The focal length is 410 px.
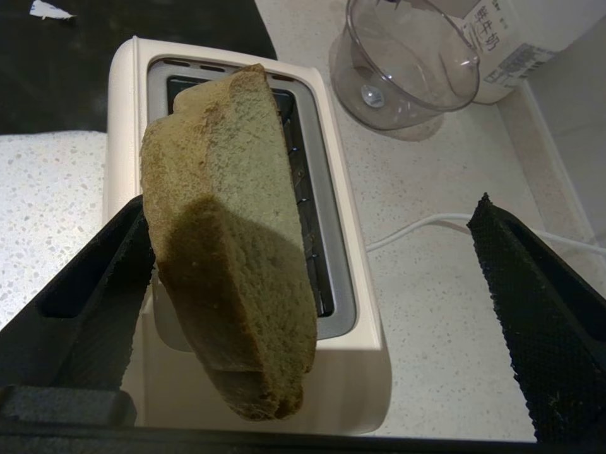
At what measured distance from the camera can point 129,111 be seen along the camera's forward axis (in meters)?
0.178

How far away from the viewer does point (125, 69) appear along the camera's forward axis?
19.0cm

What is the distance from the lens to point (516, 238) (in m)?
0.109

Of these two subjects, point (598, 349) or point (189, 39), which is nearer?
point (598, 349)

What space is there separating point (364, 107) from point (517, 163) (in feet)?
0.851

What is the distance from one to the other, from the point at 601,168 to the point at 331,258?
0.469 m

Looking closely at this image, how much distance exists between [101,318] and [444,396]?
371 mm

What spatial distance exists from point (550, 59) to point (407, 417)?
49.3cm

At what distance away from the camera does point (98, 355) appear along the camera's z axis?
0.079 m

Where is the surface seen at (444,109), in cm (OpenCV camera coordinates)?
(14.0, -11.7, 41.4)

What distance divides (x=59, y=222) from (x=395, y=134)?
0.373m

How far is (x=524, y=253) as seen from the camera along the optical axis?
0.335 feet

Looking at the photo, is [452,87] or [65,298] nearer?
[65,298]

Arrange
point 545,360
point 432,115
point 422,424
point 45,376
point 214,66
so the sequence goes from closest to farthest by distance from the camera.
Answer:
1. point 45,376
2. point 545,360
3. point 214,66
4. point 422,424
5. point 432,115

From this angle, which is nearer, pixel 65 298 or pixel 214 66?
pixel 65 298

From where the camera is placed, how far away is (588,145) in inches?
20.29

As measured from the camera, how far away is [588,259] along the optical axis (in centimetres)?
51.1

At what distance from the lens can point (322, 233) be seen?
0.653 ft

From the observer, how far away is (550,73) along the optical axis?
21.84 inches

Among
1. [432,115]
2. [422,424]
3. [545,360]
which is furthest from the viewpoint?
[432,115]

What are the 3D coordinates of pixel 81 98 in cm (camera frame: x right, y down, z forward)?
(-18.8, -10.9, 33.6)

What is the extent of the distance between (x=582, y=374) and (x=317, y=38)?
0.476 meters

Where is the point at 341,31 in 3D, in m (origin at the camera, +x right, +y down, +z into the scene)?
(0.046, -0.241, 0.505)
